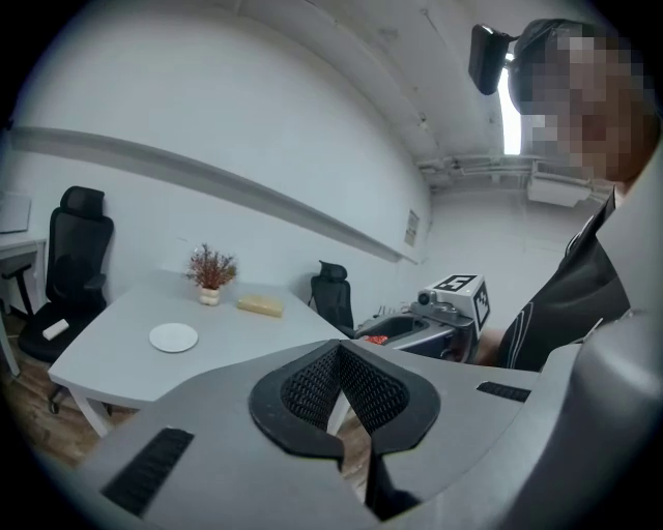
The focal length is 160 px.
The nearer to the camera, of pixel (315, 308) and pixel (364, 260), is pixel (315, 308).
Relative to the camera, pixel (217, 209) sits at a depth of three feet.
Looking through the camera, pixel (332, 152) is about four feet away.
